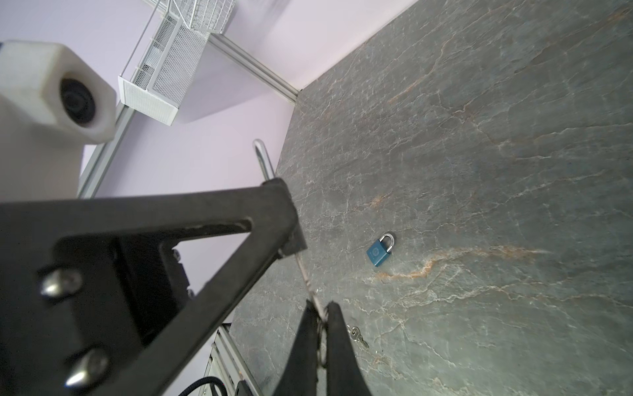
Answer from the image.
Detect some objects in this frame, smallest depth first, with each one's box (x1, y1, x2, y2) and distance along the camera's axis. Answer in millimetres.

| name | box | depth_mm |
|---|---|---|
| silver key | [348, 326, 369, 349] | 291 |
| blue padlock | [367, 233, 395, 267] | 291 |
| white wire basket | [118, 0, 235, 125] | 437 |

